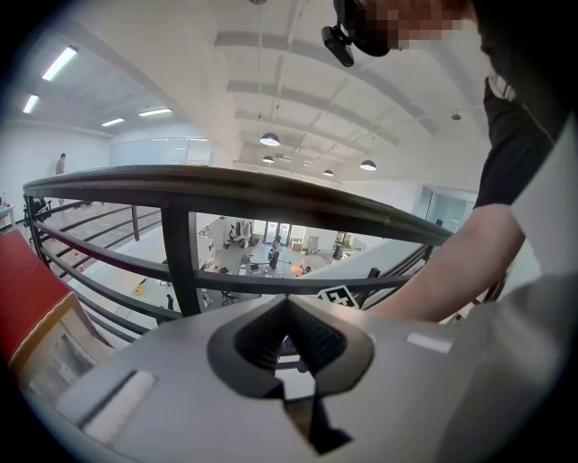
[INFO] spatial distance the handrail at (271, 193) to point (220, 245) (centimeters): 810.7
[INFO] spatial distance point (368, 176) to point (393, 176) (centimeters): 118.5
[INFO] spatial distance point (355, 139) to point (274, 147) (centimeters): 374.4
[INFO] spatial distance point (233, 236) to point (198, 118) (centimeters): 636.0
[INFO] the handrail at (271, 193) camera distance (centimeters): 21.0
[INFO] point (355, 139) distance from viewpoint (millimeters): 4135
